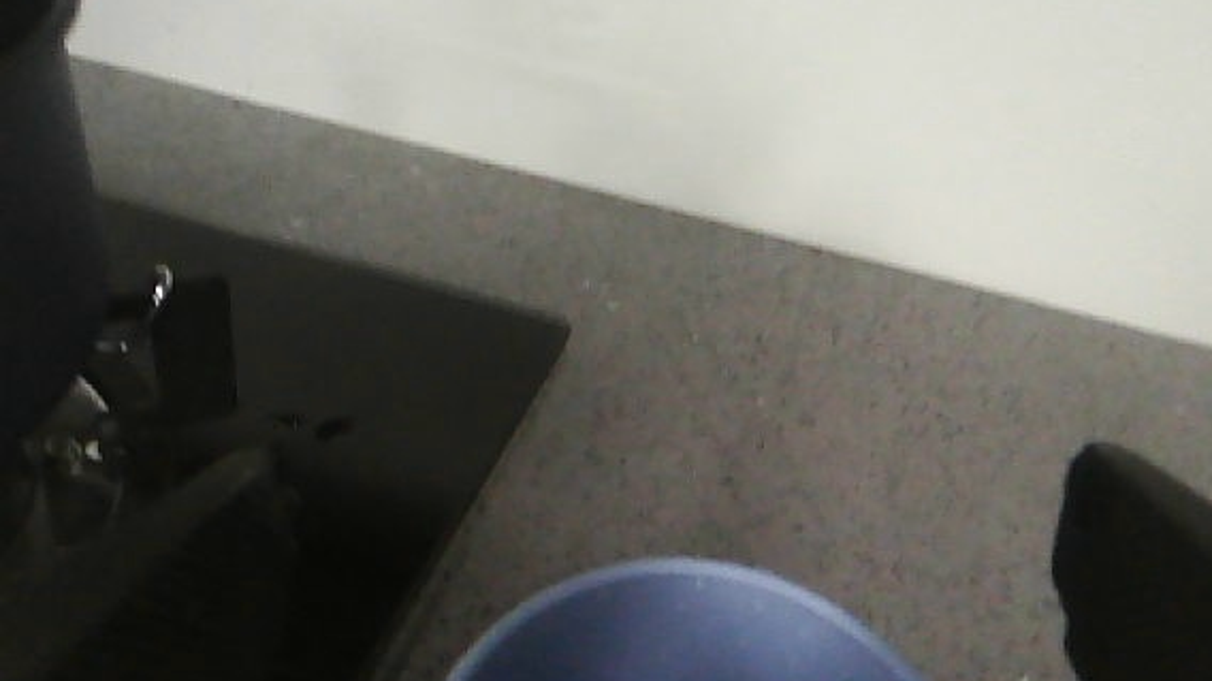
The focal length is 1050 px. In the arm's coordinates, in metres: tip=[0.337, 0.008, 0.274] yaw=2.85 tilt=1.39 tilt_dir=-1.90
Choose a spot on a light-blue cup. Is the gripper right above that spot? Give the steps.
Light-blue cup: at (651, 664)
Going straight down, the gripper lands: below the image
Error right in the image: about 0.006 m
Error up in the image: about 0.043 m
Image right, in the arm's axes = (cos(yaw), sin(yaw)) = (cos(2.85), sin(2.85)) = (-0.958, 0.287)
Image up, in the arm's axes = (-sin(yaw), cos(yaw)) = (-0.287, -0.958)
Move = error right * image right + error up * image up = 0.006 * (-0.958, 0.287) + 0.043 * (-0.287, -0.958) = (-0.018, -0.039) m
Goal = tip + move = (0.337, 0.008) + (-0.018, -0.039) = (0.319, -0.031) m
Distance to move = sqrt((-0.018)^2 + (-0.039)^2) = 0.043 m
Lined up (within 0.02 m)? 0.043 >= 0.02, so no
